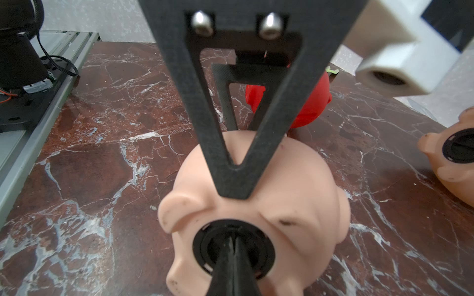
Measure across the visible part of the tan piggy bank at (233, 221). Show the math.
Actual size: about 10.9 cm
Opposite edges: (163, 228), (350, 210)
Size in the image = sqrt((350 - 163)^2 + (228 - 210)^2) = 188 px
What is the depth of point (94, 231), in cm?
14.6
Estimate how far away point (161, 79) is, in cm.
34.6
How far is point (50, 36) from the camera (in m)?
0.42
